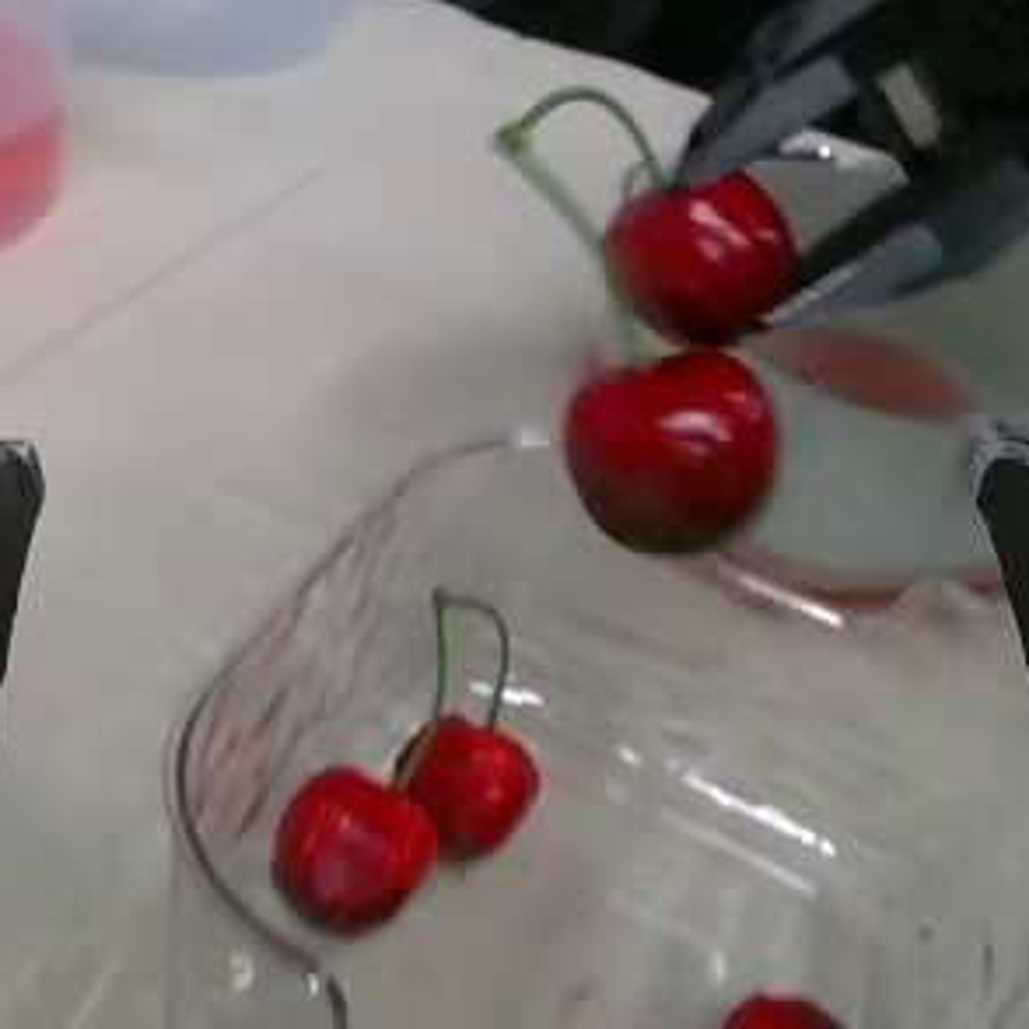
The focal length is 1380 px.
Prompt: camera to the cherry near (355, 848) distance pls
In mm, please. No need to be exact.
Response: About 272 mm

Prompt: Please work out how wide the cherry near (355, 848) is. In mm, please. No need to be exact.
Response: About 30 mm

